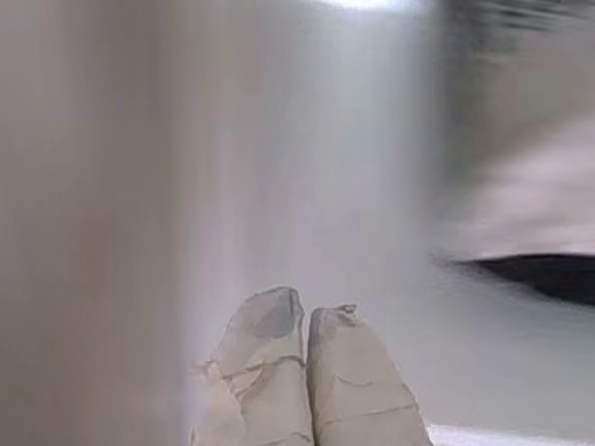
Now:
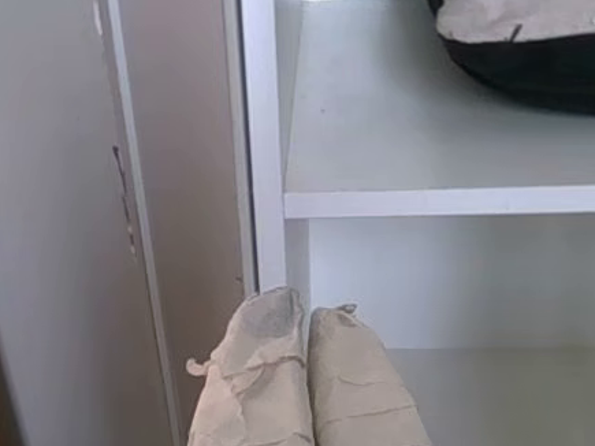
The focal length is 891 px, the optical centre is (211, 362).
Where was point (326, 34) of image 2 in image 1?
[346, 76]
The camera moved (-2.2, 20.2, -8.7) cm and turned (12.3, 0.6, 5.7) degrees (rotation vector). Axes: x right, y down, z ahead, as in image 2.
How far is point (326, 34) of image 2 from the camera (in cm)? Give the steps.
In image 1: (346, 76)
Lens distortion: small
With the camera's turn undone = (346, 76) rotated by (-12.3, -0.6, -5.7) degrees = (312, 265)
Disparity in y = 265 - 34 = 231 px
Pixels from centre = 265 - 362 = -97 px
Depth = (focal length · move down - pixels from centre · move ahead) / disparity = (891 · 20.2 - (-97) · (-8.7)) / 231 = (17998.2 - 843.9) / 231 = 17154.3 / 231 = 74.3 cm
